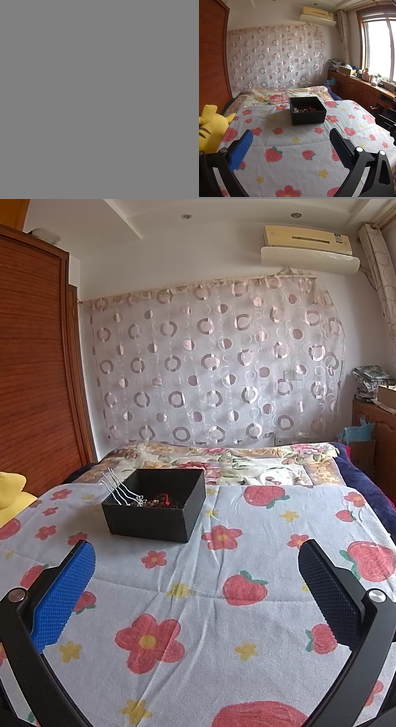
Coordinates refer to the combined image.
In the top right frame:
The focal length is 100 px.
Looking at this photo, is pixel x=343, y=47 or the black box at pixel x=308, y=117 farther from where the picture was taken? Farther: pixel x=343, y=47
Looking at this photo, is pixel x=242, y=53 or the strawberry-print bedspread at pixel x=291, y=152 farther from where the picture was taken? Farther: pixel x=242, y=53
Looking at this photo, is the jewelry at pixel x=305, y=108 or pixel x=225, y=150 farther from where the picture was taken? Farther: the jewelry at pixel x=305, y=108
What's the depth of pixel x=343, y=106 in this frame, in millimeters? Approximately 483 millimeters.
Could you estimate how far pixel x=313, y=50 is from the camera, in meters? The depth is 2.032 meters.
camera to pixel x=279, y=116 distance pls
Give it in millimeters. Depth: 394 millimeters.
